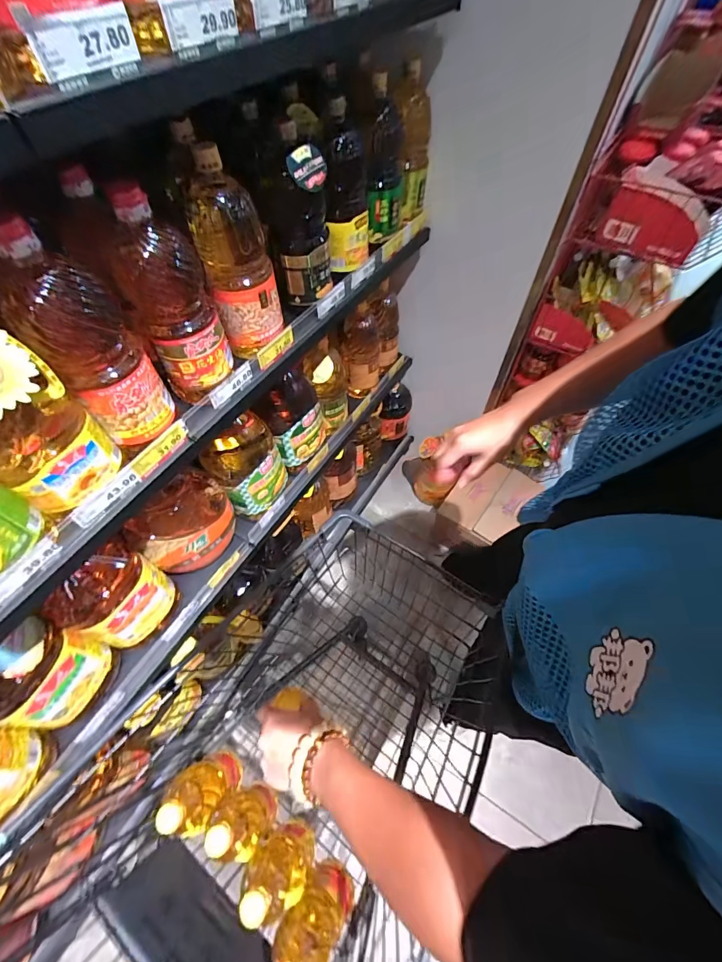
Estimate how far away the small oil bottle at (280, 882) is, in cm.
63.2
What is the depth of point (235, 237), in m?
0.549
